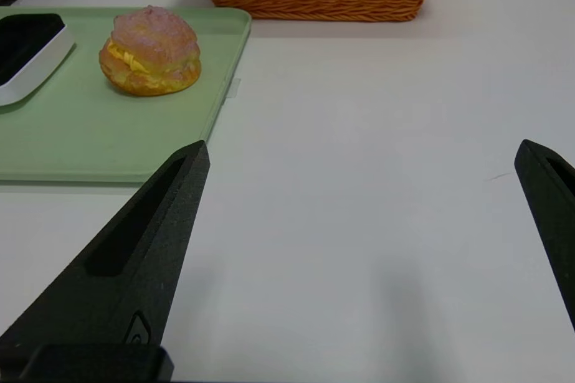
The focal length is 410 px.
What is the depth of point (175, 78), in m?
0.330
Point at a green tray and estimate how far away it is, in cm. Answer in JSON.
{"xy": [80, 132], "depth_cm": 30.1}
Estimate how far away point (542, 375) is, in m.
0.176
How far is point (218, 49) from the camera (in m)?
0.400
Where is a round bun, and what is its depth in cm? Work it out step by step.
Position in the image: (149, 61)
Endpoints: (99, 63), (196, 41)
Span in the image = sqrt((196 - 99)^2 + (63 - 41)^2) = 99 px
Real span: about 7.9 cm
Distance from the camera = focal length * real span / span in the image = 410 * 7.9 / 99 = 32.7 cm
